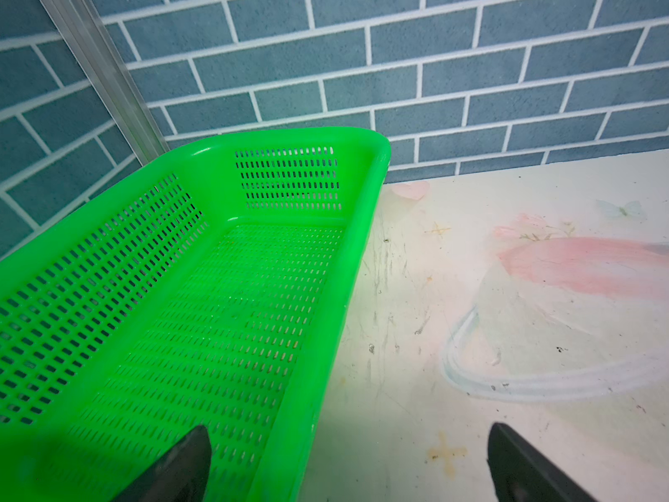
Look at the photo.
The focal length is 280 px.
The empty green basket at column 348, row 260 is located 9 cm from the end effector's fingertips.
